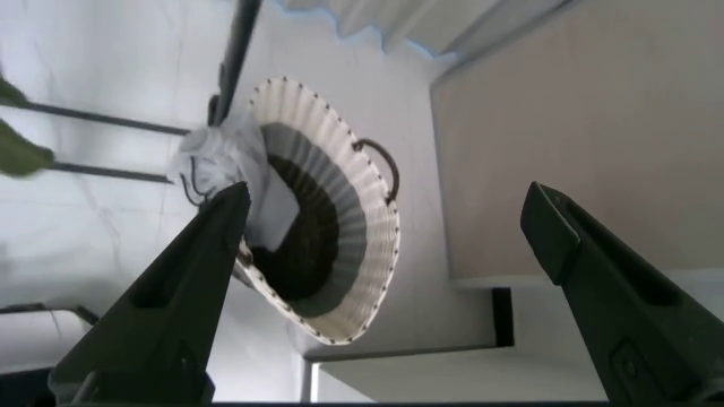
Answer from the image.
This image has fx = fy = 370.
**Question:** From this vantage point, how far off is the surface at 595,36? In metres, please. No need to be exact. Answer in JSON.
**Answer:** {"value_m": 0.99}

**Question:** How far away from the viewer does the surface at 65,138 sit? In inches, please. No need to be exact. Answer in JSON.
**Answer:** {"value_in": 36}

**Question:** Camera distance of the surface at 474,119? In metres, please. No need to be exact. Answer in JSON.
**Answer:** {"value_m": 1.31}

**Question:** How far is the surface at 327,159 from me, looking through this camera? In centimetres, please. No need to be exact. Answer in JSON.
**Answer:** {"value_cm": 88}

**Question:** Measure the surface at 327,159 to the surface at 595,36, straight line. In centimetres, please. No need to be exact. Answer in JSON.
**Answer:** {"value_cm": 81}

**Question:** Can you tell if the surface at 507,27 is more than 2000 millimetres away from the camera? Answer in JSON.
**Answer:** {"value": false}

